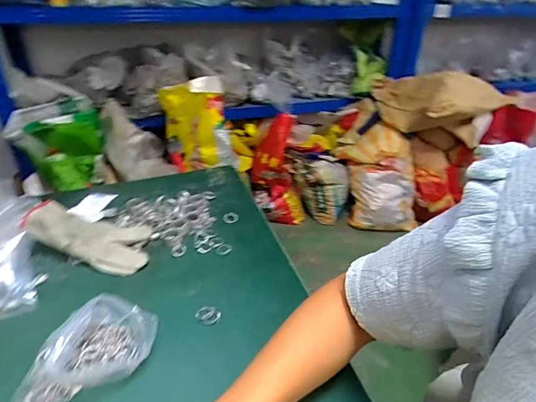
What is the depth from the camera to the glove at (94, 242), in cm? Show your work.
Edges: (22, 222), (148, 257)
Real size across the line of sight ≈ 20.4 cm
Size in pixels = √((148 − 22)² + (257 − 222)²) = 131 px
Focal length ≈ 350 px
Distance = focal length × real size ÷ size in pixels = 350 × 20.4 ÷ 131 = 54.5 cm
